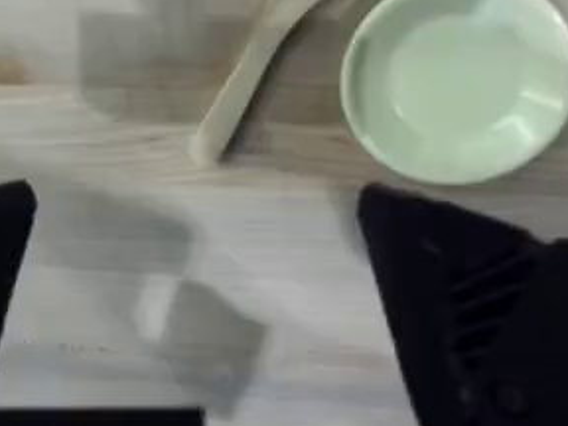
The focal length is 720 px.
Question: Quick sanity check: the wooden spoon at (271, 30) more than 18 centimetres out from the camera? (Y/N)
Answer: Y

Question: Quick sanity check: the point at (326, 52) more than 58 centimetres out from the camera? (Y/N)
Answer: N

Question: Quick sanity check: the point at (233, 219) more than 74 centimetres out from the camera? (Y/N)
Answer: N

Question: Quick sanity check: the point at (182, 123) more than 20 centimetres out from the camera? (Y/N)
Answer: Y

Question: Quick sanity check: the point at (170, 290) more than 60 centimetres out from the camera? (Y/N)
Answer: N

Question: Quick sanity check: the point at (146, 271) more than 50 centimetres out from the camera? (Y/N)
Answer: N

